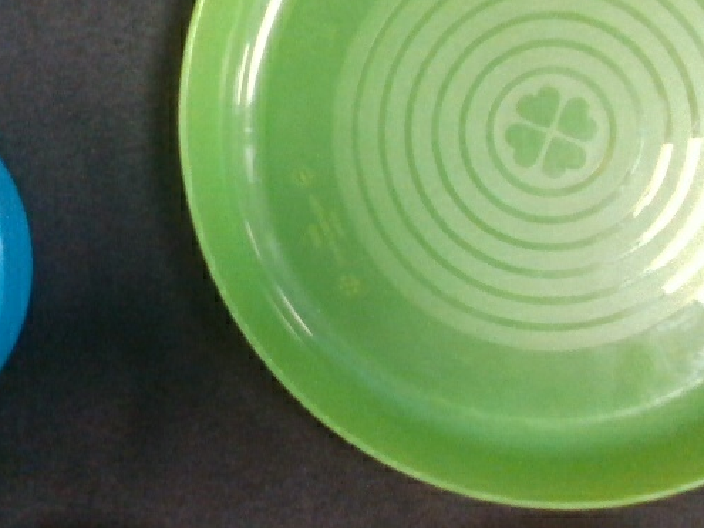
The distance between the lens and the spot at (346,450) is 9.1 in.
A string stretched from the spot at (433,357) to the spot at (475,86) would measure 2.8 in.
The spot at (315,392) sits 8.4 in from the camera.
